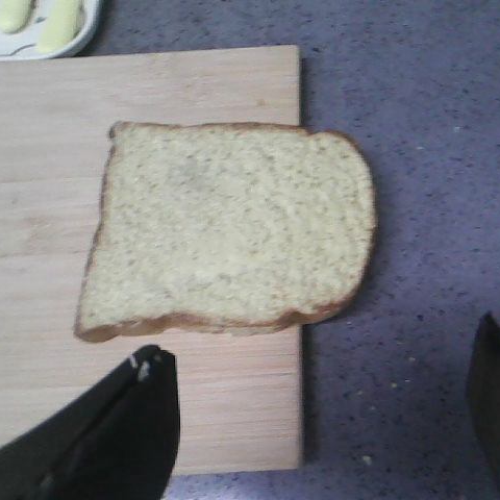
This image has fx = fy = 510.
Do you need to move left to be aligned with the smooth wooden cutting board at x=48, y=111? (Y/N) Y
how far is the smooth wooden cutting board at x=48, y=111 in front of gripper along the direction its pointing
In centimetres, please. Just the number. 21.7
